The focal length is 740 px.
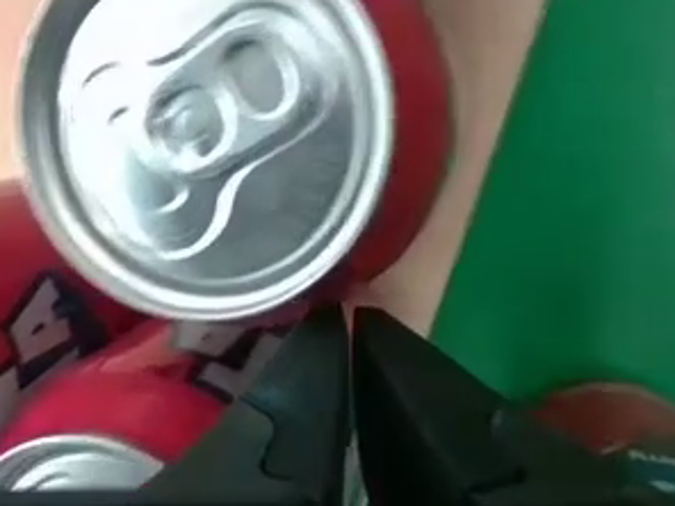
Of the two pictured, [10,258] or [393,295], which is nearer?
[10,258]

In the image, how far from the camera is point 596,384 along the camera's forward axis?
25.4 centimetres

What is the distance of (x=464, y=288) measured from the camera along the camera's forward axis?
25.9 cm

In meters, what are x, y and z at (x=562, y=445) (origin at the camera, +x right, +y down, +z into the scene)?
(0.020, 0.017, 0.067)

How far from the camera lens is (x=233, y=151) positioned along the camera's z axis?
9.8 cm

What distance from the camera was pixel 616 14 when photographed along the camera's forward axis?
0.756 ft

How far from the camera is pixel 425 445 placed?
0.231ft

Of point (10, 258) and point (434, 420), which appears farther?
point (10, 258)

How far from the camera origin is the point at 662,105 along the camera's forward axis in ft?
0.77

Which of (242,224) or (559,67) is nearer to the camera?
(242,224)

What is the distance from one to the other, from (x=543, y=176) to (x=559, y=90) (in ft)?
0.09

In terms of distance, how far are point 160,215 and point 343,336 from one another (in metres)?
0.03

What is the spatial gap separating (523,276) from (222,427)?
0.654ft

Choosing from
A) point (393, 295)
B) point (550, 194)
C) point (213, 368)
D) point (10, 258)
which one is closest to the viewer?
point (213, 368)

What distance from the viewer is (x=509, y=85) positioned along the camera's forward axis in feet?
0.66

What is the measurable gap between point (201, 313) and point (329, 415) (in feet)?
0.13

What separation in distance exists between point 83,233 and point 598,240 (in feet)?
0.61

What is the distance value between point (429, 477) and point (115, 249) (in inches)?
2.31

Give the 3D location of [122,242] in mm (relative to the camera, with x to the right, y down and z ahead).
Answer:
(-31, -2, 106)

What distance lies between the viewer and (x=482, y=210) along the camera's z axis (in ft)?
0.83

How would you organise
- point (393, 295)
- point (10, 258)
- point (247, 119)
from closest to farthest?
1. point (247, 119)
2. point (10, 258)
3. point (393, 295)

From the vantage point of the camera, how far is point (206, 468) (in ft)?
0.20

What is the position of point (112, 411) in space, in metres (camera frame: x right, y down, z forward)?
(-0.035, 0.024, 0.113)
